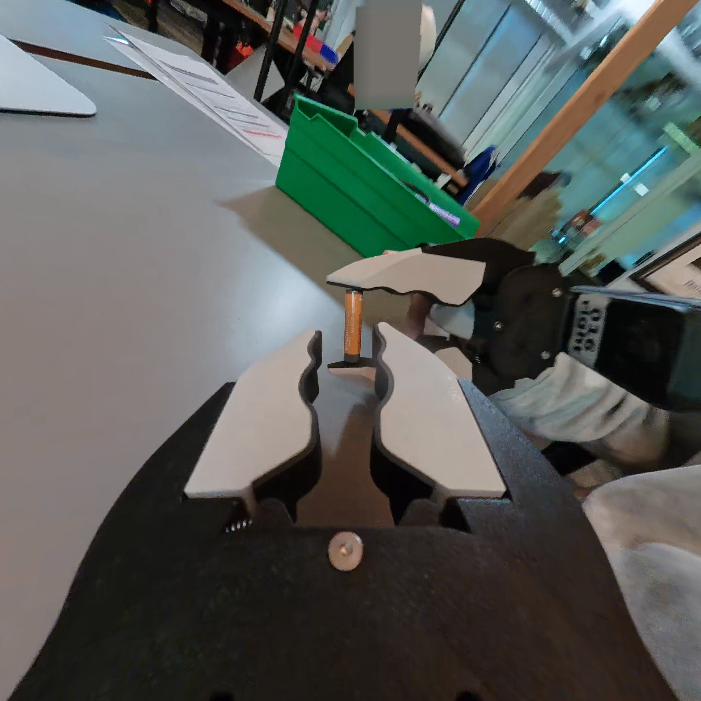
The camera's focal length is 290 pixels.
So how far away from us is the grey sleeve at <569, 410> in this picture? (in cm)
Answer:
32.4 cm
So how far away from us is the battery at <352, 322> in this picture? (in cm)
Answer:
17.2 cm
So how far away from us is the green bin at <364, 189> in this picture? (in cm)
Answer:
35.9 cm
So how far away from us is the grey table at <113, 265> in this picture? (in cm)
Answer:
18.9 cm
So how far away from us is pixel <564, 272> in this picture? (in cm)
Answer:
351.5 cm
So how far away from us is pixel <621, 257> in this picture? (in cm)
Answer:
361.8 cm
which of pixel <332, 159> and pixel <549, 126> does the camera see from farther away
Answer:
Pixel <549, 126>
